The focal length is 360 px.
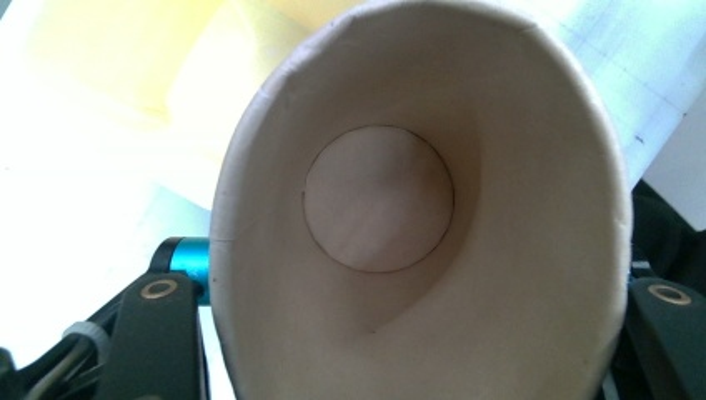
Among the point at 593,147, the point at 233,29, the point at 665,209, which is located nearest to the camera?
the point at 593,147

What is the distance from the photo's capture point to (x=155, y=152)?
0.337 meters

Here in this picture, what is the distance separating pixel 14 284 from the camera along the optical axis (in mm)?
344

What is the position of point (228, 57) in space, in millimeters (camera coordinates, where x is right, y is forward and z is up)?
(-114, 331, 131)

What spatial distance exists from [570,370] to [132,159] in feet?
1.226

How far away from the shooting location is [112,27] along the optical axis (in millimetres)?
332

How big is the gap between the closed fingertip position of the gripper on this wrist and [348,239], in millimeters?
52

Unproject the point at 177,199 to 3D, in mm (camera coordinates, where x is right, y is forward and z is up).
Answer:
(-166, 339, 1)

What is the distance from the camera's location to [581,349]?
0.213 ft

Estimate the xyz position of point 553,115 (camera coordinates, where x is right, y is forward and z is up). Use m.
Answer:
(0.038, 0.068, 0.016)

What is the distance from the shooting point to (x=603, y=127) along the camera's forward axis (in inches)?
2.40

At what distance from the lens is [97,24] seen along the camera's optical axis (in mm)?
335

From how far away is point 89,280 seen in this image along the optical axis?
0.343 m

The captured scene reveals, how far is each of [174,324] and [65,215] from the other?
1.215 ft

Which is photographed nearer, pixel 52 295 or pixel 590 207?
pixel 590 207

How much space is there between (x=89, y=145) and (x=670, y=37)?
552 millimetres

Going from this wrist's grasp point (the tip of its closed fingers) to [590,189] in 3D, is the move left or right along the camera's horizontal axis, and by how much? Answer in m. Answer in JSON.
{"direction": "right", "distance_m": 0.034}

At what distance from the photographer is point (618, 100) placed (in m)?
0.338

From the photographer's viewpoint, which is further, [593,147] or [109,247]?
[109,247]

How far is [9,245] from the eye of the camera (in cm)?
34.2

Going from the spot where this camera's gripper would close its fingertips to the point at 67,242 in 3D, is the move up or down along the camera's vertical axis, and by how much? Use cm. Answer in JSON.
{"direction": "down", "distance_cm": 3.3}

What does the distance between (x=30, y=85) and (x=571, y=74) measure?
45.0cm

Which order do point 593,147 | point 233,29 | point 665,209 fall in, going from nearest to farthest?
point 593,147 → point 233,29 → point 665,209

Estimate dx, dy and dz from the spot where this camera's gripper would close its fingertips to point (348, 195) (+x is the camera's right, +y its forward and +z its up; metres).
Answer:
(-0.012, 0.048, 0.009)

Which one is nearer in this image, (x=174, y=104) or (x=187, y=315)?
(x=187, y=315)

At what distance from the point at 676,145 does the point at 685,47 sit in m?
0.813

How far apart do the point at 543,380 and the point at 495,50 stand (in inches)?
2.52
